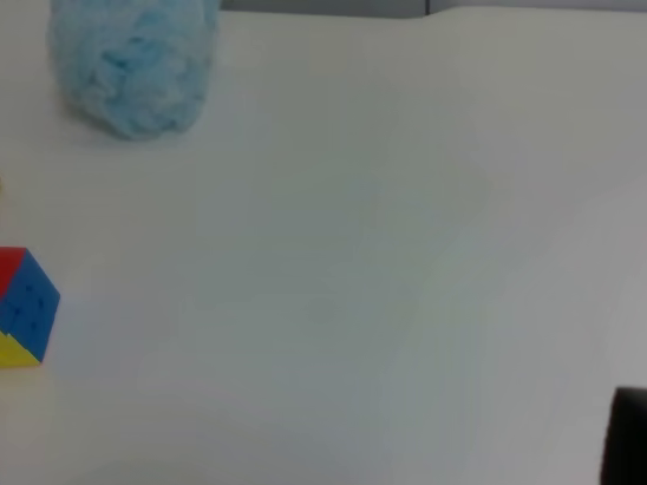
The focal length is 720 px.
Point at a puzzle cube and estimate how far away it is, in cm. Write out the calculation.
Location: (12, 294)
Edge pixels: (14, 248), (14, 366)
Size in pixels = 366 − 248 = 118 px
Real size ≈ 7.2 cm
Distance = focal length × real size ÷ size in pixels = 720 × 7.2 ÷ 118 = 43.9 cm
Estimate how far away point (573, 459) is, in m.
0.385
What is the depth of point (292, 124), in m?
0.576
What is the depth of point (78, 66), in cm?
54.8
